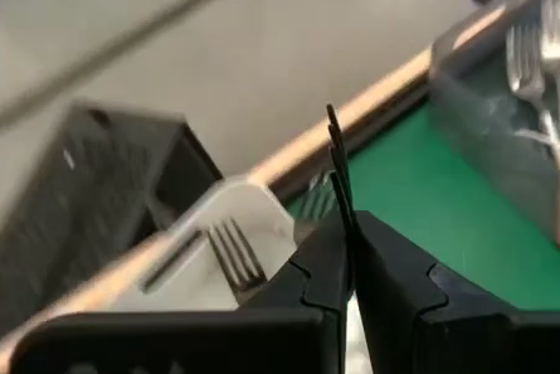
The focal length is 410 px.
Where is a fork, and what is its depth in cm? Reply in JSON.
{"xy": [239, 262], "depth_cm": 28.2}
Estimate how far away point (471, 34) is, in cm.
32.8
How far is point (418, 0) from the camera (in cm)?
157.9
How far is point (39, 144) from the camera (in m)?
1.471
